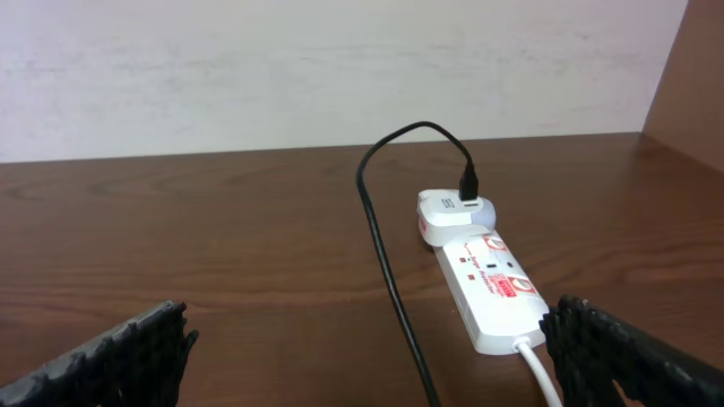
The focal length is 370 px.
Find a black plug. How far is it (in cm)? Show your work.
Position in the image: (468, 180)
Edge pixels: (468, 163), (468, 200)
Size in the image = 200 − 163 = 37 px
True size ≈ 3.6 cm
Depth = focal length × true size / size in the image = 370 × 3.6 / 37 = 36.0 cm
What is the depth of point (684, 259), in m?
0.359
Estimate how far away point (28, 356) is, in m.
0.285
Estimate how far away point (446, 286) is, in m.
0.334
